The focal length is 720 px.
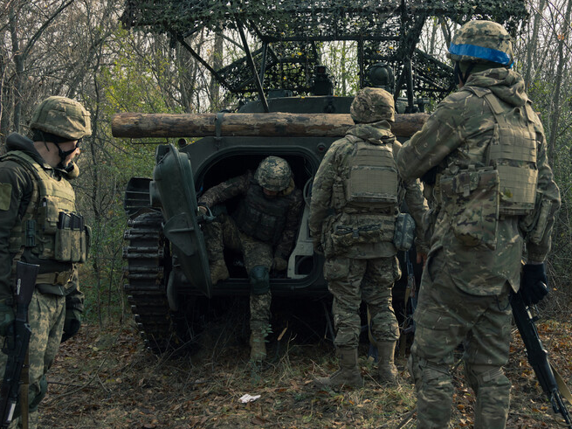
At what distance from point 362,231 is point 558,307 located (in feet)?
11.2

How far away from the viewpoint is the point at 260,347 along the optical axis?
233 inches

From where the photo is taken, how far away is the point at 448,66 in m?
8.47

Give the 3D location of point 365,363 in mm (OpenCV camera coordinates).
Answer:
(655, 1226, 5887)

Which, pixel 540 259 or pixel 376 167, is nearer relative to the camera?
pixel 540 259

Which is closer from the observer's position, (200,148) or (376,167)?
(376,167)

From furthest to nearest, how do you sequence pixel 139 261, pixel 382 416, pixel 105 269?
pixel 105 269 → pixel 139 261 → pixel 382 416

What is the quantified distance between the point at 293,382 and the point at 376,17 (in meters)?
3.38

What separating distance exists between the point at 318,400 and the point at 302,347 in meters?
1.56

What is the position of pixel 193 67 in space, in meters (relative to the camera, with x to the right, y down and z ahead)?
(-1.62, -2.58, 12.64)

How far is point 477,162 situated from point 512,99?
0.36 meters

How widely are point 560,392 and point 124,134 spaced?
4131 mm

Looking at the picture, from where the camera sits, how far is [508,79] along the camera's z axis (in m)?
3.36

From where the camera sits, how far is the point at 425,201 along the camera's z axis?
5612 millimetres

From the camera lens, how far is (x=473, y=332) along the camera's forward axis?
3422 millimetres

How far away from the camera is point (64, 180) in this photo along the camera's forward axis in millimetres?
3821

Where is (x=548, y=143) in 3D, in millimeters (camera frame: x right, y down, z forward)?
(2910, -782, 7742)

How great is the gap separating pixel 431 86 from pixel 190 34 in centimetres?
354

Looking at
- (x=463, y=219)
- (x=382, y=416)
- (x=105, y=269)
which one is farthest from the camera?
(x=105, y=269)

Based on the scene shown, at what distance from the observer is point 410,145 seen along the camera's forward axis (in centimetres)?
346

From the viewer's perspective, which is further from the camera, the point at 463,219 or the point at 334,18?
the point at 334,18

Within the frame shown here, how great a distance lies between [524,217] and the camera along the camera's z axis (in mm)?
3462

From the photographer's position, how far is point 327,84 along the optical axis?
317 inches
